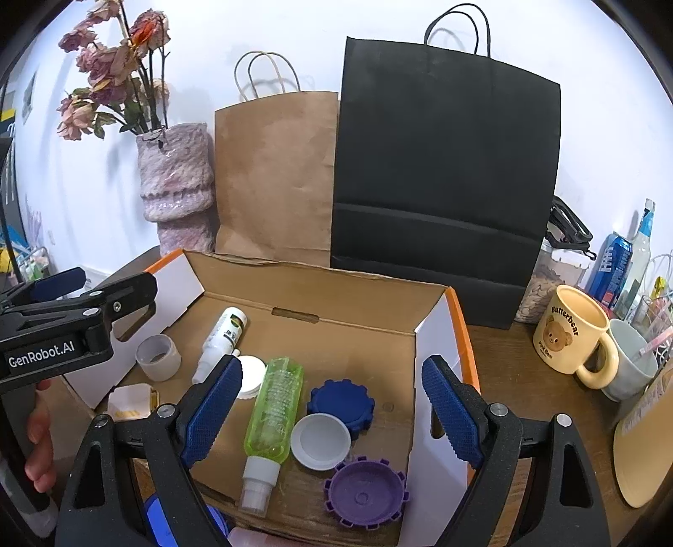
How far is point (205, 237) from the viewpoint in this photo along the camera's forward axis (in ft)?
1.30

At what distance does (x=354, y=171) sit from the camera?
0.824 feet

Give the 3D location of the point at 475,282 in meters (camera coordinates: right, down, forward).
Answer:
(0.168, -0.004, 0.273)

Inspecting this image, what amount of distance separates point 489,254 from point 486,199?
0.208 ft

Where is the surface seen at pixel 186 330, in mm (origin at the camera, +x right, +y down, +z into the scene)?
(-171, 52, 265)

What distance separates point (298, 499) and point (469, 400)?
5.44 inches

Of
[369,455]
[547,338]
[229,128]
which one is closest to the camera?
[369,455]

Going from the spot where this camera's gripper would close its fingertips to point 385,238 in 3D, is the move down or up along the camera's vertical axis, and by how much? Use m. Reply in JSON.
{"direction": "up", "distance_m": 0.088}

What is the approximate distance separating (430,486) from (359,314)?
0.631ft

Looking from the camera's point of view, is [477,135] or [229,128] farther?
[229,128]

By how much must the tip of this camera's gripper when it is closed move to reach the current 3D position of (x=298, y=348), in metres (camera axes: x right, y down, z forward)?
(-0.036, 0.028, 0.127)

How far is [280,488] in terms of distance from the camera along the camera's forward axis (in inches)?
5.32

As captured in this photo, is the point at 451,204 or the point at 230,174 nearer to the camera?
the point at 451,204

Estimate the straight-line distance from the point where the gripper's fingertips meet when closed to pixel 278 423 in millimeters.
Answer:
73

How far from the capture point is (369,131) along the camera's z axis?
0.747 feet

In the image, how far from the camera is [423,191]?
0.800ft

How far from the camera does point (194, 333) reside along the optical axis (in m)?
0.26

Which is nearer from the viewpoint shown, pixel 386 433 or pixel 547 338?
pixel 386 433

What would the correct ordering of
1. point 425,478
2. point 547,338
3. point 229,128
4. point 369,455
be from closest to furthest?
1. point 425,478
2. point 369,455
3. point 547,338
4. point 229,128

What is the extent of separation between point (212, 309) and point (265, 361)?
11.3 centimetres

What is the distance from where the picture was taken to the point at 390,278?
24.8cm

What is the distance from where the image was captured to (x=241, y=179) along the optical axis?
1.101 ft

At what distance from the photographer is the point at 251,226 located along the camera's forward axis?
0.36 meters

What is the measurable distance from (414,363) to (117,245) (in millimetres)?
821

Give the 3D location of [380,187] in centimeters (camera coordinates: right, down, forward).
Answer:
(5.0, -10.2, 25.3)

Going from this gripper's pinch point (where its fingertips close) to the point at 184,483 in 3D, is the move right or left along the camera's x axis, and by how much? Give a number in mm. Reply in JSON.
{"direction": "left", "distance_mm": 36}

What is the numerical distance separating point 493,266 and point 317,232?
224 millimetres
